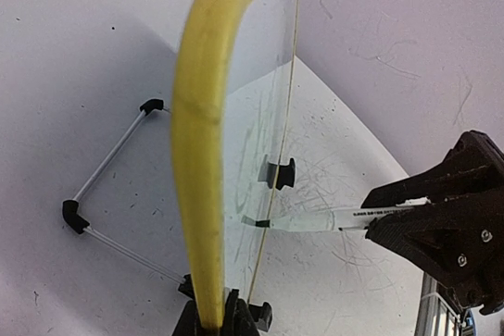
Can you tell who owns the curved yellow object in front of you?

No, I can't tell

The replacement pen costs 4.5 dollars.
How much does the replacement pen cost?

The replacement pen costs 4.5 dollars.

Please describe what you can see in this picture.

A dark gripper on the right holds a white marker with a dark tip beside a clear panel, with a curved yellow piece in the foreground and thin rods with black joints on a pale, scribbled surface.

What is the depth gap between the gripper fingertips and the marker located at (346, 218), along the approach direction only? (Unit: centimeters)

4.2cm from the fingertips.

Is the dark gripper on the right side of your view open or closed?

Closed, gripping something

